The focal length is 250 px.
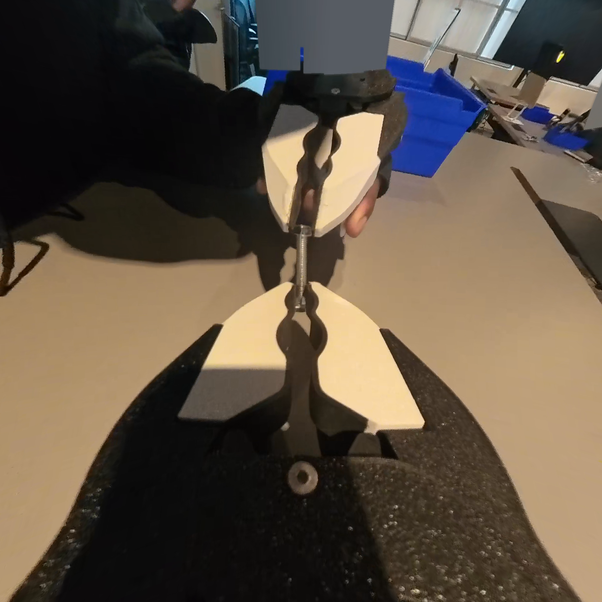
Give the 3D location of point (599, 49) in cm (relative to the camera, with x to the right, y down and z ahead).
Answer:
(395.0, -332.9, 333.7)

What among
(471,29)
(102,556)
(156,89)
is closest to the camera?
(102,556)

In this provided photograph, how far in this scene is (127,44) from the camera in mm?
239

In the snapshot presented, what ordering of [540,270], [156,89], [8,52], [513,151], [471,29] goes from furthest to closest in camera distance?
[471,29]
[513,151]
[540,270]
[156,89]
[8,52]

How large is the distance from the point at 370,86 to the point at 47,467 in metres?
0.28

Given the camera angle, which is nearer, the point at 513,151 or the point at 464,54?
the point at 513,151

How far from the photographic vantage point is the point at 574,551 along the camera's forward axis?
0.466 feet

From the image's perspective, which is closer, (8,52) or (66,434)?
(66,434)

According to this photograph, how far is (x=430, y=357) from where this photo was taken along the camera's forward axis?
205 mm

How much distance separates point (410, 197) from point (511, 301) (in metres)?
0.19

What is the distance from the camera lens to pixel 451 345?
0.706 feet

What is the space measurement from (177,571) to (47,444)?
154mm

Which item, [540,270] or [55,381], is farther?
[540,270]

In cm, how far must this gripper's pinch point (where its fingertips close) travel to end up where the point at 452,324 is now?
16.5

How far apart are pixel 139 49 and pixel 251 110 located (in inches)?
4.73

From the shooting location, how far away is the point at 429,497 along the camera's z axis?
0.151 feet

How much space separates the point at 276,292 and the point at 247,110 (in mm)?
239

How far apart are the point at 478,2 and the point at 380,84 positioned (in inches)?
272.01

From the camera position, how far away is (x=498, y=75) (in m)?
4.29

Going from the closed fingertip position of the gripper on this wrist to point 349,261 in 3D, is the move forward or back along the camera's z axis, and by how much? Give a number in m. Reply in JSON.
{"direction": "forward", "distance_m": 0.116}

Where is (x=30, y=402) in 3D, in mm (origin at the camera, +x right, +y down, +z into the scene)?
(-153, 57, 143)

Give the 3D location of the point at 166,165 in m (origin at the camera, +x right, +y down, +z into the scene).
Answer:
(-0.157, -0.158, 0.294)

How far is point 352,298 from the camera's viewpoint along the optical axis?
0.23 meters

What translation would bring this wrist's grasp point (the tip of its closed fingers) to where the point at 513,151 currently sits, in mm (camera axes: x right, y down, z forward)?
(476, -325, 424)

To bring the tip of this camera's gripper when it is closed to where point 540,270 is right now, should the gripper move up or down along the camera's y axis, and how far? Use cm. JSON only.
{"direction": "up", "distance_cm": 2.6}

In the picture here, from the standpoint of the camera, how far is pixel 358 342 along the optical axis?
86mm

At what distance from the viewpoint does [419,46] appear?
4586 mm
